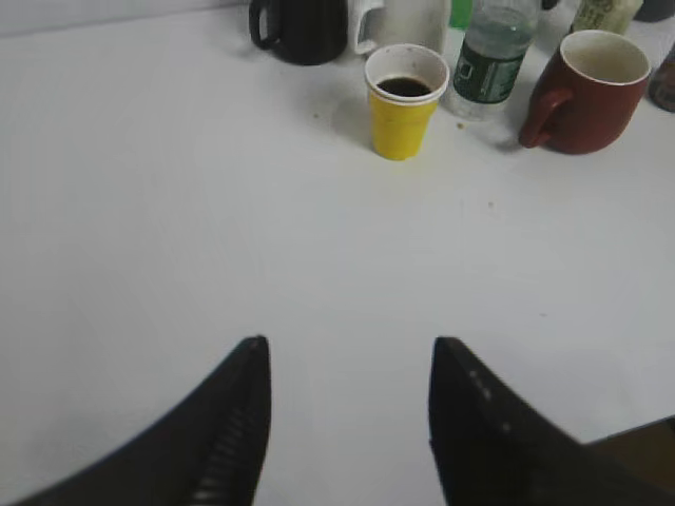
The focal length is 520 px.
(1) Depth estimate for the point at column 500, row 352, please. Answer in a sentence.
Solution: The camera's distance to the point at column 500, row 352 comes out to 14.9 inches.
(2) The point at column 307, row 41 or the point at column 361, row 203: which one is nearer the camera? Answer in a sentence.
Solution: The nearer to the camera, of the point at column 307, row 41 and the point at column 361, row 203, is the point at column 361, row 203.
(3) Does the camera see the point at column 523, row 461 at a greater distance than the point at column 138, row 208? Write 1 for yes and 0 for no.
Solution: 0
(4) What's the range from the camera to the point at column 265, row 283? Answer in a sentence.
Solution: The camera's distance to the point at column 265, row 283 comes out to 16.1 inches.
(5) Let me know the depth of the point at column 448, row 287. Answer in a sentence.
Solution: The point at column 448, row 287 appears at a camera distance of 16.2 inches.
(6) distance from the point at column 523, row 461 to the point at column 500, row 352? Answer in a sentence.
Solution: The distance from the point at column 523, row 461 to the point at column 500, row 352 is 12.4 inches.
